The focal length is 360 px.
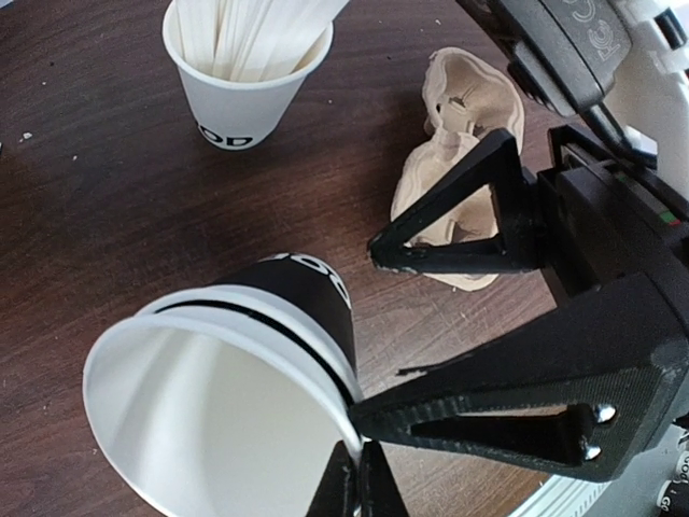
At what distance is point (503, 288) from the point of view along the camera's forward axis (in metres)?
0.327

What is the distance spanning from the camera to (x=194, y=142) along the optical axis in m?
0.241

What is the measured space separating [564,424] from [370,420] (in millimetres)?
56

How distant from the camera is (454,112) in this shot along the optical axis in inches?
12.65

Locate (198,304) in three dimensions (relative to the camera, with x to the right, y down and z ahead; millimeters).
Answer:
(-41, 9, 90)

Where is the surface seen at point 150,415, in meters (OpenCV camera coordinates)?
(-0.071, 0.051, 0.106)

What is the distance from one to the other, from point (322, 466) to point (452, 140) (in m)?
0.248

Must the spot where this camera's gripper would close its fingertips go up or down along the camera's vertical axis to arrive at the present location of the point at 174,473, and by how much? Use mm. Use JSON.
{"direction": "down", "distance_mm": 19}

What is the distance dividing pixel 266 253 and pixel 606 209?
0.722 feet

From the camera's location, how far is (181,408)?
117 mm

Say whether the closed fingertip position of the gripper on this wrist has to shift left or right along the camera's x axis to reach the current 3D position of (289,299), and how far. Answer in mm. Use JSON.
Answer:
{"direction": "left", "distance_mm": 20}

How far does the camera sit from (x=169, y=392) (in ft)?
0.377

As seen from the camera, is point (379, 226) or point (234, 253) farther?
point (379, 226)

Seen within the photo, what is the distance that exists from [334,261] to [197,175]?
12.1 cm

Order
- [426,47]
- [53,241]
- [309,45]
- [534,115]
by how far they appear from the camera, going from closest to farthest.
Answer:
[309,45] < [53,241] < [426,47] < [534,115]

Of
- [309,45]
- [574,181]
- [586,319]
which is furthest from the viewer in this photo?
[309,45]

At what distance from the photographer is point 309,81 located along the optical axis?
0.904 ft

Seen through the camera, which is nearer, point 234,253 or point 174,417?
point 174,417

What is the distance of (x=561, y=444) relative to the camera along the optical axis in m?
0.082

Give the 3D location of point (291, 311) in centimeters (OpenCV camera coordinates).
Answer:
(-1.7, 1.2, 9.6)

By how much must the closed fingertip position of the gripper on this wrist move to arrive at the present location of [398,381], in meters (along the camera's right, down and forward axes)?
(0.035, 0.038, 0.190)

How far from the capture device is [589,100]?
60 millimetres

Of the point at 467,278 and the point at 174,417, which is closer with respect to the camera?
the point at 174,417

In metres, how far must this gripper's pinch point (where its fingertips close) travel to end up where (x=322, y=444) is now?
0.026

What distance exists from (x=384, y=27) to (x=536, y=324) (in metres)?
0.348

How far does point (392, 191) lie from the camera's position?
29.3cm

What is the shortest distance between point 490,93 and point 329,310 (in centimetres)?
29.2
